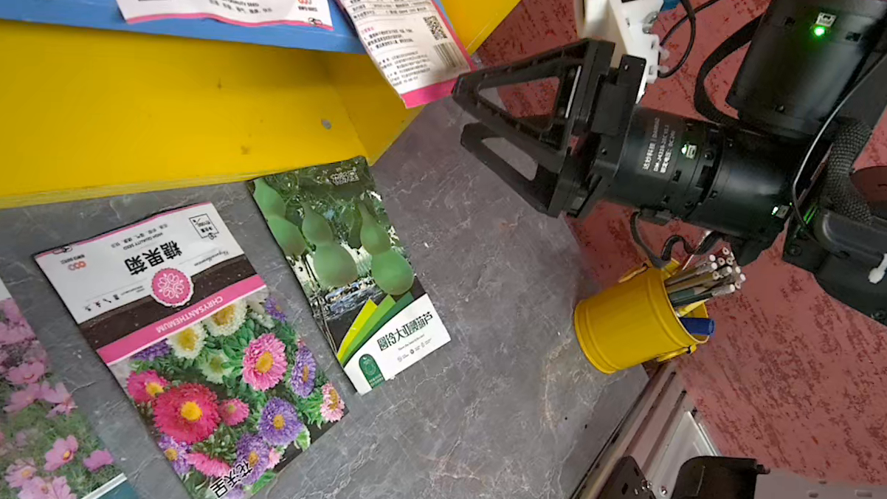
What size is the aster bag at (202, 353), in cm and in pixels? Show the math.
Physical size ≈ 17.3 cm
Endpoints: (119, 229), (281, 469)
Size in the image = √((281 - 119)² + (469 - 229)²) = 290 px
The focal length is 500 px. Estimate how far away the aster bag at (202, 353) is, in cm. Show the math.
Depth = focal length · physical size / size in the image = 500 · 17.3 / 290 = 29.8 cm
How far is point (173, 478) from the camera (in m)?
0.281
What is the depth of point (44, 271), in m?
0.274
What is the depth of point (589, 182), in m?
0.291
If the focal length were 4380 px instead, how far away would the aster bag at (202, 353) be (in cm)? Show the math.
Depth = focal length · physical size / size in the image = 4380 · 17.3 / 290 = 261.3 cm
